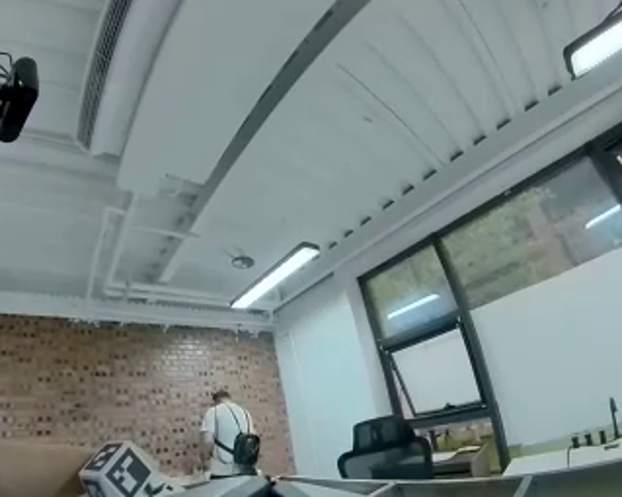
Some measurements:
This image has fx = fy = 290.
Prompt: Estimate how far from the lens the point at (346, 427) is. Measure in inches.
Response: Around 96.3 in.

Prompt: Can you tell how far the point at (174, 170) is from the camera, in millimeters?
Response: Maybe 1567 mm.

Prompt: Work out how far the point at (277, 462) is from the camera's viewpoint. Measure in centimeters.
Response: The point at (277, 462) sits about 259.3 cm away.

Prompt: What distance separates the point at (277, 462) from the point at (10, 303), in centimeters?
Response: Straight line: 337.4 cm.

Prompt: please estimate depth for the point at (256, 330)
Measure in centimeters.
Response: Roughly 357.3 cm.

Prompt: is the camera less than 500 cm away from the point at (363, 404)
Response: Yes.

